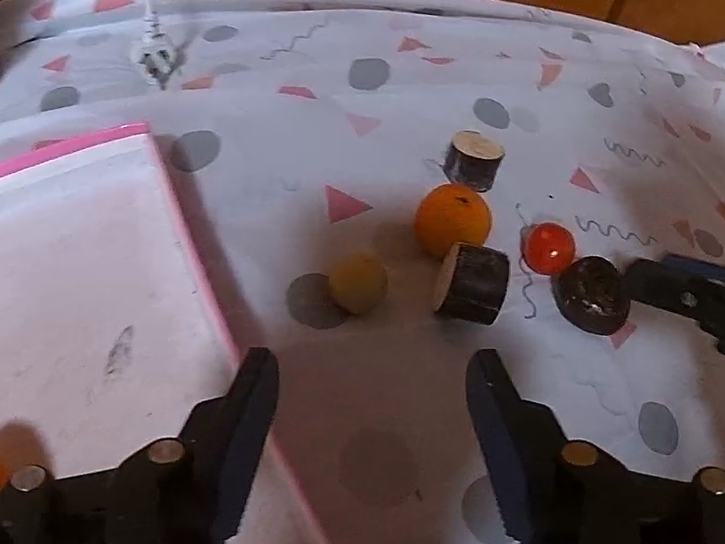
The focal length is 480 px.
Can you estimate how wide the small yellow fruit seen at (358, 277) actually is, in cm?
2.7 cm.
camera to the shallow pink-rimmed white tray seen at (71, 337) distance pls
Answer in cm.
17.7 cm.
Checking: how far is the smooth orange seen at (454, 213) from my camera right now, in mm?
232 mm.
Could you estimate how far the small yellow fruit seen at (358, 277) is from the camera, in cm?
20.8 cm.
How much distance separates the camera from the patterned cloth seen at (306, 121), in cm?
29.7 cm.
